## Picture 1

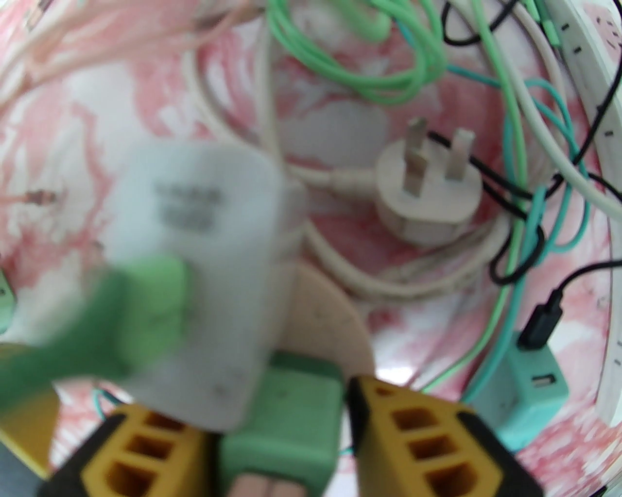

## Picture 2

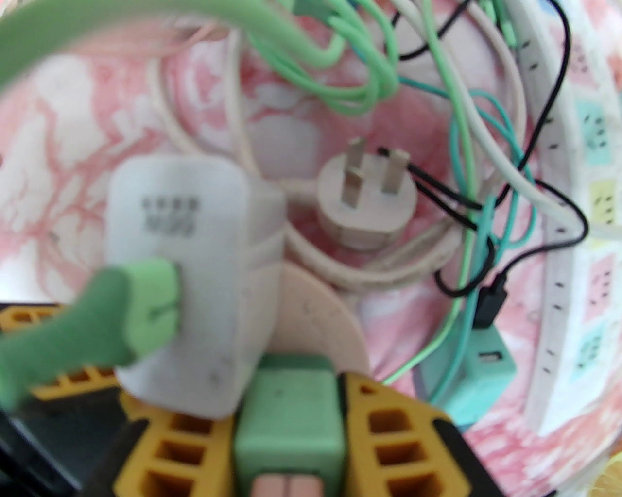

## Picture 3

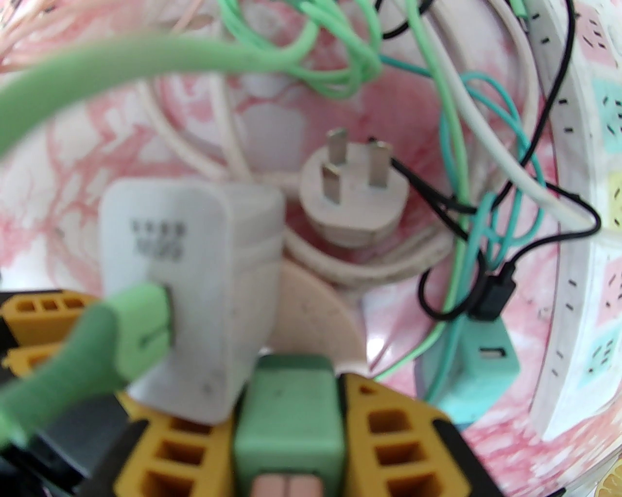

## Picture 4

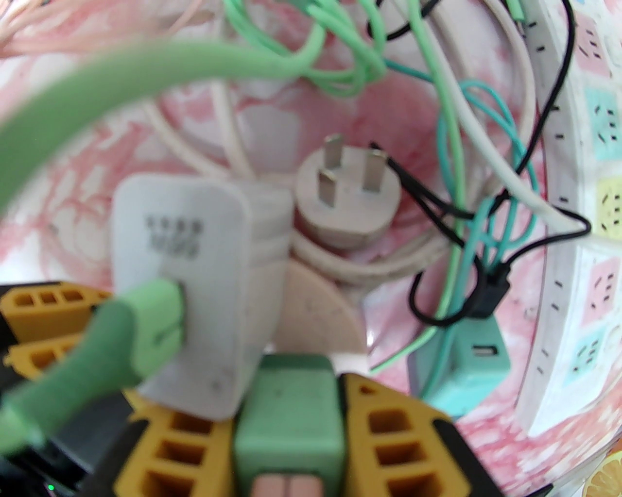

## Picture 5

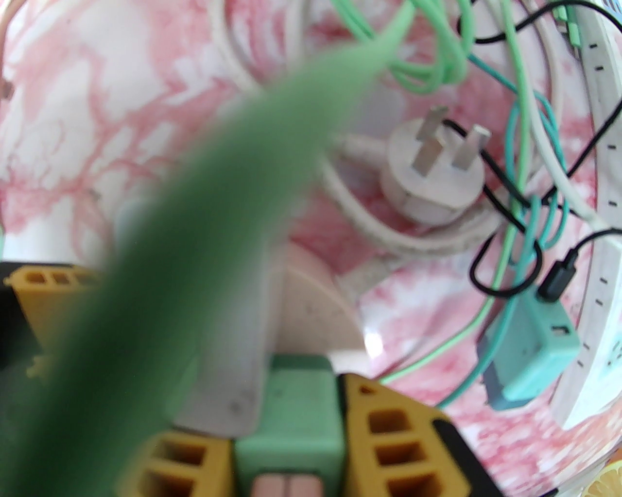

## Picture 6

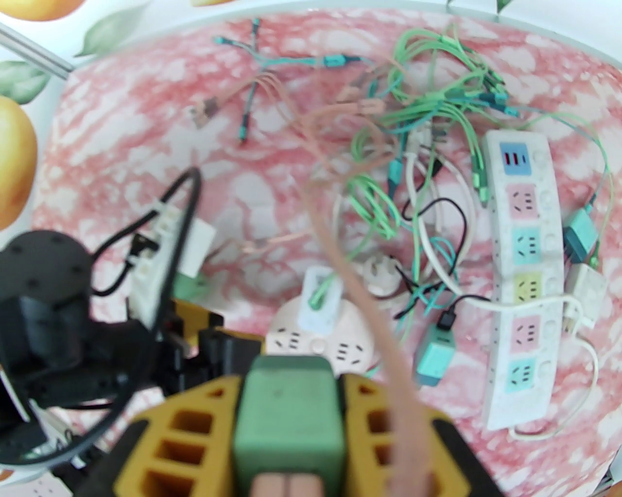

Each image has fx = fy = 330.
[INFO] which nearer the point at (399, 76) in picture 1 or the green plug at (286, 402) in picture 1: The green plug at (286, 402) in picture 1.
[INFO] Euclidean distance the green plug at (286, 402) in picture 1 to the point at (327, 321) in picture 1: 2.6 cm.
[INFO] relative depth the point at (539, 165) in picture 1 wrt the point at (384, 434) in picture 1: 4.6 cm.
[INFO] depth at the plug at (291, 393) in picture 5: 7.0 cm.
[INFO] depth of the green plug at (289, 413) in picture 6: 6.4 cm.
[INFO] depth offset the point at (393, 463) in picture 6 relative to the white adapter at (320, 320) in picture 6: -18.7 cm.
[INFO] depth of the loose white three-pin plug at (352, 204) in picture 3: 10.5 cm.
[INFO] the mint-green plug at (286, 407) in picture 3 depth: 6.3 cm.
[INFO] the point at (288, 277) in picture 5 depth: 9.3 cm.
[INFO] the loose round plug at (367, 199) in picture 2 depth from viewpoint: 11.1 cm.
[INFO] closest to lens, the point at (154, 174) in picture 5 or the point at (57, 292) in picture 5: The point at (57, 292) in picture 5.
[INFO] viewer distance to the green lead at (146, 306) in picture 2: 4.8 cm.
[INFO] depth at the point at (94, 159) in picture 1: 13.5 cm.
